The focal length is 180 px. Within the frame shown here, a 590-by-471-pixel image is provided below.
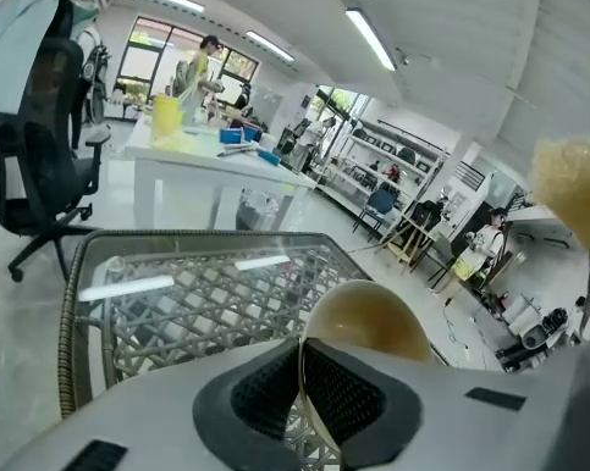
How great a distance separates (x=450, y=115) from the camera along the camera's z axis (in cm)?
250.1

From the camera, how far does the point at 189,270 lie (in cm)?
28.6

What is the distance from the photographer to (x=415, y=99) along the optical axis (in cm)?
284.5

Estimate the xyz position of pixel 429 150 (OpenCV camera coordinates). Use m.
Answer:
(2.237, -1.465, 2.549)

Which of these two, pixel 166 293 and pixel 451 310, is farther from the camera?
pixel 451 310

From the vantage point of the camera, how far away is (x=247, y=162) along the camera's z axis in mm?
523

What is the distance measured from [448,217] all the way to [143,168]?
5.938m

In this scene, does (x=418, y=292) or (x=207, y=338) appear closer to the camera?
(x=207, y=338)

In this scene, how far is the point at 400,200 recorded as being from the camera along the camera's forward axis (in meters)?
3.138

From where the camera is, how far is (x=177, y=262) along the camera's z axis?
0.285 m

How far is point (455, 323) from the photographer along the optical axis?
1.817m

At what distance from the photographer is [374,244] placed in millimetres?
2888

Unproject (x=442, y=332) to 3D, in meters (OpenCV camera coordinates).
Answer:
(1.686, 1.088, 1.582)

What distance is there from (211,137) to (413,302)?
2433 mm

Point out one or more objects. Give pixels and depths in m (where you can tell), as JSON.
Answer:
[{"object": "amber bowl", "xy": [373, 317], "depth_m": 0.136}, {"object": "glass-topped wicker table", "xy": [69, 328]}]

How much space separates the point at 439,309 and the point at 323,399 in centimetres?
285.5

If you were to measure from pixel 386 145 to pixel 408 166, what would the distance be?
0.608 metres

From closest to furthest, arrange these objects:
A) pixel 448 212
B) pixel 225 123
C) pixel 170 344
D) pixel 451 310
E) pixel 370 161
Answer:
1. pixel 170 344
2. pixel 225 123
3. pixel 451 310
4. pixel 370 161
5. pixel 448 212
